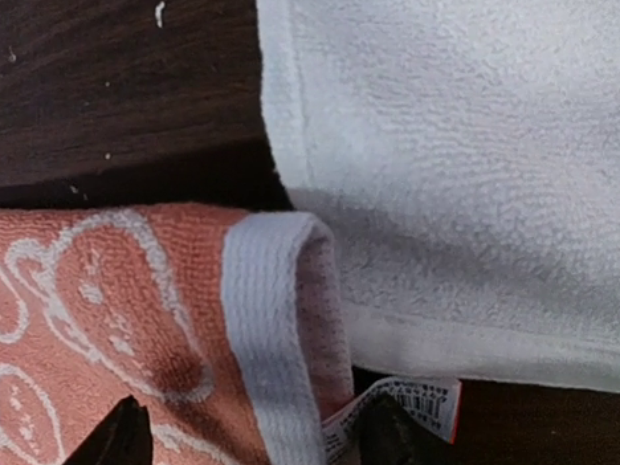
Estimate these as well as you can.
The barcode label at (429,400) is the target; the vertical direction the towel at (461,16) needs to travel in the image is down.
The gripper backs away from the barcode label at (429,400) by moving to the left.
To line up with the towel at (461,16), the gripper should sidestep right.
